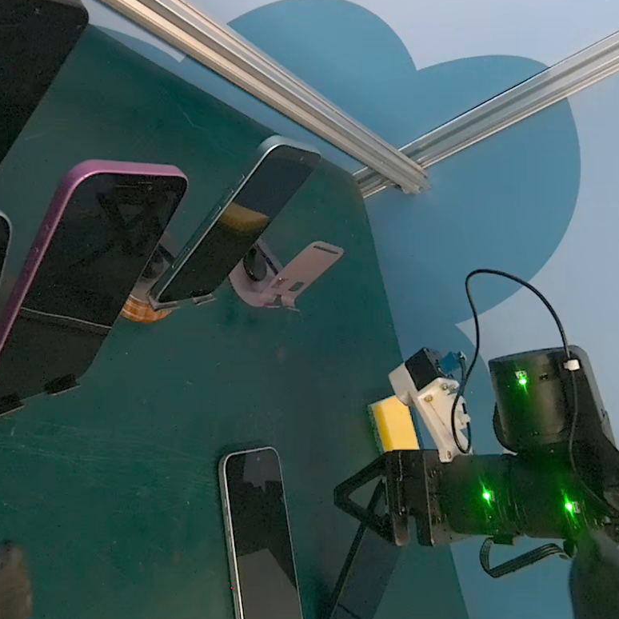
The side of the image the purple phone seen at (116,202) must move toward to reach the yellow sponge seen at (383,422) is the right.
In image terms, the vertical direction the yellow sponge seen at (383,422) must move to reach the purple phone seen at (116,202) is up.
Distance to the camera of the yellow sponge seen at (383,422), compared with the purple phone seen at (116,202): farther.
